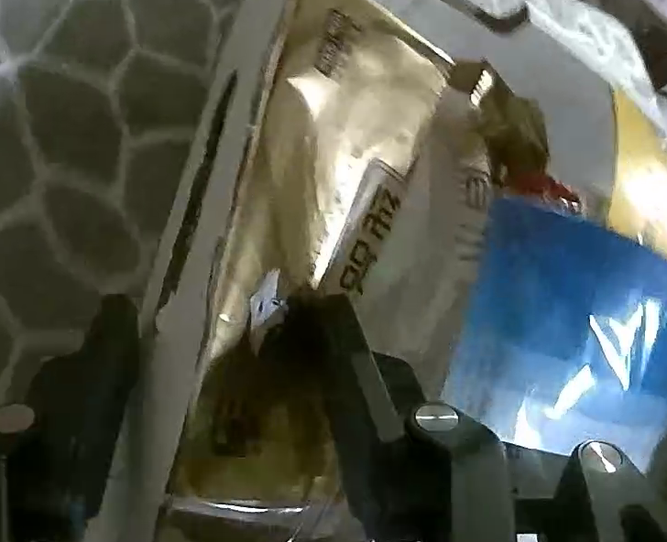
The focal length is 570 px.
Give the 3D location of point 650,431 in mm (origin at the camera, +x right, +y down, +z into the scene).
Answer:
(101, 54, 155)

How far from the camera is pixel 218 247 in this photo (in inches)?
3.66

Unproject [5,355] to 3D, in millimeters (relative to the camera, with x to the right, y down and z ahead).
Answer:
(-80, 24, 123)

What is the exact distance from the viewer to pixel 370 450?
0.077m

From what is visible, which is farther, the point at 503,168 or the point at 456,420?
the point at 503,168

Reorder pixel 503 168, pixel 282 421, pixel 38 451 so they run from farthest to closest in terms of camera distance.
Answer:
pixel 503 168
pixel 282 421
pixel 38 451

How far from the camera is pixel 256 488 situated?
0.094m

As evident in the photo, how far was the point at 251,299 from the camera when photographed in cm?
9.7

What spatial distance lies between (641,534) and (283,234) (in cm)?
7.8

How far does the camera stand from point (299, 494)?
0.098m

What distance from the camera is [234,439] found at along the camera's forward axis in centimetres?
9.3

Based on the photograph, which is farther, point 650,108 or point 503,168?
point 650,108

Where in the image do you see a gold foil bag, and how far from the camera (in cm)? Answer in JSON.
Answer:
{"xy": [351, 121], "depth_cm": 11.0}

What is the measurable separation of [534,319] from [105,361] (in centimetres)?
8.5

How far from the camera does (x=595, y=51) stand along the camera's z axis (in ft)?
1.056

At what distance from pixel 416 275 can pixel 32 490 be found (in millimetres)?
77

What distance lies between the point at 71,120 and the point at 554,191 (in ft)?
0.420

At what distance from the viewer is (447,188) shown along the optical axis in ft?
0.370
